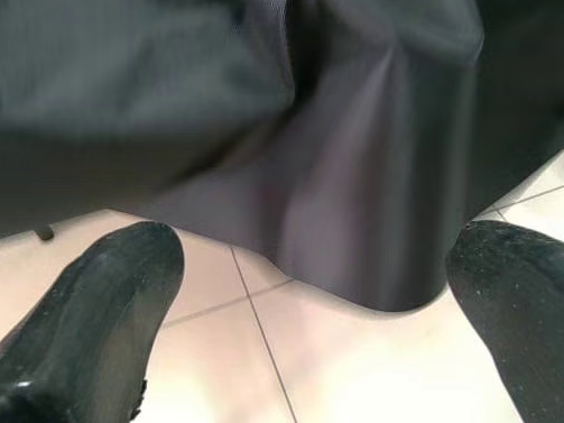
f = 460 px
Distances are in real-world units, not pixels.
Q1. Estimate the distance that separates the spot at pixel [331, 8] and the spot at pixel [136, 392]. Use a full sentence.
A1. A string stretched from the spot at pixel [331, 8] to the spot at pixel [136, 392] would measure 9.8 cm.

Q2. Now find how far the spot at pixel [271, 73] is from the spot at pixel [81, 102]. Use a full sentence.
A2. The segment joining the spot at pixel [81, 102] and the spot at pixel [271, 73] has a length of 4.7 cm.

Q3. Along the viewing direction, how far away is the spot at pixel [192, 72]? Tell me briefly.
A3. The spot at pixel [192, 72] sits 11.4 cm from the camera.

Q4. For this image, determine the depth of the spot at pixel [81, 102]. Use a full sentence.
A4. The distance between the camera and the spot at pixel [81, 102] comes out to 10.8 cm.

